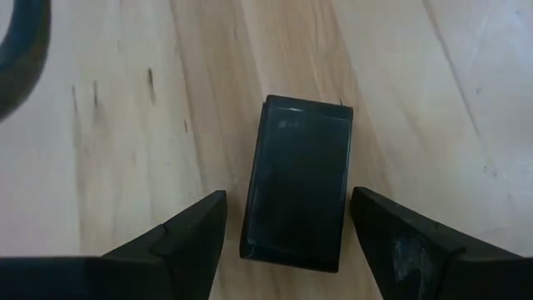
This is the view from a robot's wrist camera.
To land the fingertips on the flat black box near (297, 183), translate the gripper 0.0cm to the right, 1.3cm up and 1.1cm back.
